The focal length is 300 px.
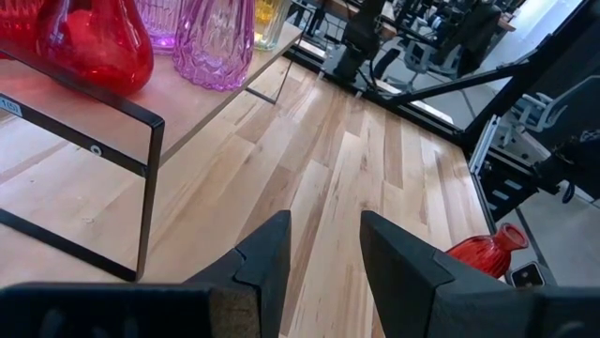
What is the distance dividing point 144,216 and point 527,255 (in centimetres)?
265.1

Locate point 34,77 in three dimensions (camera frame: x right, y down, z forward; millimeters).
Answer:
(-177, -62, 199)

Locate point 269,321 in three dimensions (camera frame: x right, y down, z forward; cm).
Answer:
(-0.7, 3.4, 6.8)

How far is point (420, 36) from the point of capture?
2169mm

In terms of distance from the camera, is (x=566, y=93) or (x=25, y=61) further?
(x=566, y=93)

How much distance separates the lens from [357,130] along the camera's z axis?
0.642 metres

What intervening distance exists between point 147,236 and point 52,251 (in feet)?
0.344

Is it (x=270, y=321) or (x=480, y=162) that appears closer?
(x=270, y=321)

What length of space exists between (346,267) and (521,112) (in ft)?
12.628

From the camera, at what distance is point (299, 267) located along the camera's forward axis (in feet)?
1.148

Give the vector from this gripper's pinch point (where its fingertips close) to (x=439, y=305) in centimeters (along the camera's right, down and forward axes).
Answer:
(1.6, 0.7, -5.2)

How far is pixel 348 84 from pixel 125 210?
596 millimetres

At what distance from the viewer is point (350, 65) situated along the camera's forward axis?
742 millimetres

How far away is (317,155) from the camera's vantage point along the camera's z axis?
521 mm

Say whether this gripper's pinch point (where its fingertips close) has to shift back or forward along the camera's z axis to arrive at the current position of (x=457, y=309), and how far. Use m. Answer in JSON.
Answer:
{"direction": "back", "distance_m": 0.057}

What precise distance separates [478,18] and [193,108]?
304.8cm

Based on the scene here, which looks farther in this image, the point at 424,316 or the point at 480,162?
the point at 480,162

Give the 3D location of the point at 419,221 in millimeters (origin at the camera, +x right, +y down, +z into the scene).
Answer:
(194, 82, 500)

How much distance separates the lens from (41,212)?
28.2 centimetres

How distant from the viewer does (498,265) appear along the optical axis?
39.2cm

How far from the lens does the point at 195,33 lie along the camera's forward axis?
255mm

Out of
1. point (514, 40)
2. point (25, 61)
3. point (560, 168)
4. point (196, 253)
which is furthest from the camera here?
point (514, 40)

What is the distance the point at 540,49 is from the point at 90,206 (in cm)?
84.2

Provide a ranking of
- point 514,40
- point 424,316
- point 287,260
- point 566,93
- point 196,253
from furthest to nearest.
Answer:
1. point 514,40
2. point 566,93
3. point 196,253
4. point 287,260
5. point 424,316

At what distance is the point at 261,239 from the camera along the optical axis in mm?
80

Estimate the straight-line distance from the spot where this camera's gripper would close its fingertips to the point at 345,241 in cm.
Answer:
30.8

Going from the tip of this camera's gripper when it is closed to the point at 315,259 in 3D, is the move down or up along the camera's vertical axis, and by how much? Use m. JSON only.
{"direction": "down", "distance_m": 0.087}
